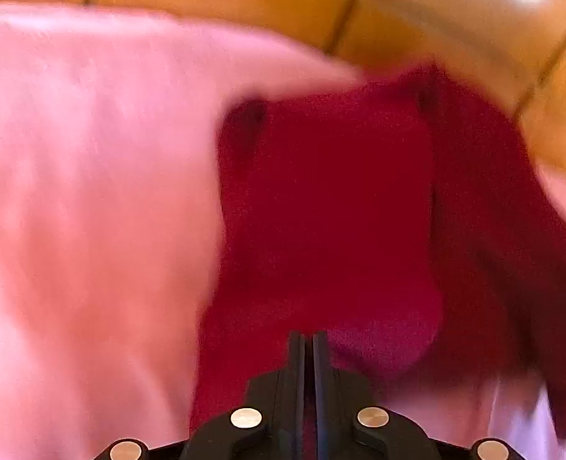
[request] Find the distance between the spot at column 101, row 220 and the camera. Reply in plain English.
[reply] The depth of the spot at column 101, row 220 is 0.230 m.
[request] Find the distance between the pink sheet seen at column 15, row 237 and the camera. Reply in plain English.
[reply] The depth of the pink sheet seen at column 15, row 237 is 0.197 m.
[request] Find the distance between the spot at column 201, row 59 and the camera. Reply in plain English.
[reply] The depth of the spot at column 201, row 59 is 0.398 m.
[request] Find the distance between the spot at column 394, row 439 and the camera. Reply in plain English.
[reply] The depth of the spot at column 394, row 439 is 0.064 m.
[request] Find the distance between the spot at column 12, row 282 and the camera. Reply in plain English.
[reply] The depth of the spot at column 12, row 282 is 0.179 m.
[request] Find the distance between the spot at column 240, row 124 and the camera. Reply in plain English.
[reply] The depth of the spot at column 240, row 124 is 0.308 m.
